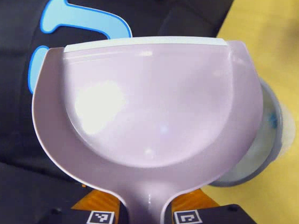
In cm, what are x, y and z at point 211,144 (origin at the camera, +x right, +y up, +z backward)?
(5.3, -3.2, -13.6)

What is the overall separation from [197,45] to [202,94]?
0.054m

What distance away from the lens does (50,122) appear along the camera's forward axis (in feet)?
0.416

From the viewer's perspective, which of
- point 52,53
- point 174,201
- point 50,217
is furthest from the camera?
point 52,53

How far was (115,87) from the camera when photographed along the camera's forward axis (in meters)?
0.151

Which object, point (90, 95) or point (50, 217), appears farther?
point (90, 95)

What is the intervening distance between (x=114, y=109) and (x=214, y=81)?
0.317ft

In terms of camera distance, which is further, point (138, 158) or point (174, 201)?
point (138, 158)

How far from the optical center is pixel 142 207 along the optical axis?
95 mm

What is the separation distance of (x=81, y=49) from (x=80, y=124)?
0.084 meters

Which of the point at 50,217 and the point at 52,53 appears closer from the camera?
the point at 50,217

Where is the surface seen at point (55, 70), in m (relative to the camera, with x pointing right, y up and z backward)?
(-0.092, 0.046, -0.144)

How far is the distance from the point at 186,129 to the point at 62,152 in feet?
0.345

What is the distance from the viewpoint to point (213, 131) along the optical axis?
0.460 ft

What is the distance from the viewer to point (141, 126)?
149 millimetres

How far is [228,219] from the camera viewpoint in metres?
0.064

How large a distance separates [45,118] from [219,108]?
0.496 ft

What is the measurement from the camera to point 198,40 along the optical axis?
0.479 ft

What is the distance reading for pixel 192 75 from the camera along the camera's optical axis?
14.9 cm

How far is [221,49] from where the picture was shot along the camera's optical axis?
14.7 centimetres

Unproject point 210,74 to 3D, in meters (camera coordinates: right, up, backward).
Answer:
(0.057, 0.039, -0.148)

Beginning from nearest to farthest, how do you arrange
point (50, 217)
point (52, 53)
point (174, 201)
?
point (50, 217) < point (174, 201) < point (52, 53)

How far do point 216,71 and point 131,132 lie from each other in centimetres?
10.2
